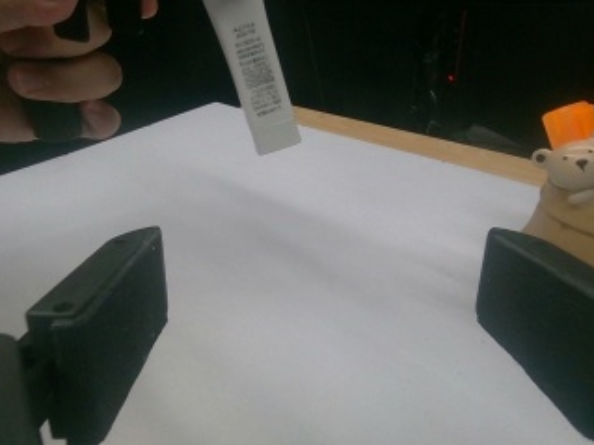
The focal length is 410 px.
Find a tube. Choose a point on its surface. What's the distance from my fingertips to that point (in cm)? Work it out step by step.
Where the fingertips would meet: pixel (310, 247), depth: about 11.2 cm
Tube: pixel (254, 75), depth: about 16.5 cm
Forward = object depth - fingertip depth = 16.5 - 11.2 = 5.3 cm
Right of the fingertips: about -1.9 cm
Down from the fingertips: about -6.7 cm
Straight-line distance = sqrt(forward^2 + right^2 + down^2) = sqrt(5.3^2 + (-1.9)^2 + (-6.7)^2) = 8.8 cm
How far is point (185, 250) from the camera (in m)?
0.329
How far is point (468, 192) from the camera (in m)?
0.366
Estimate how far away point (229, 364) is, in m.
0.232
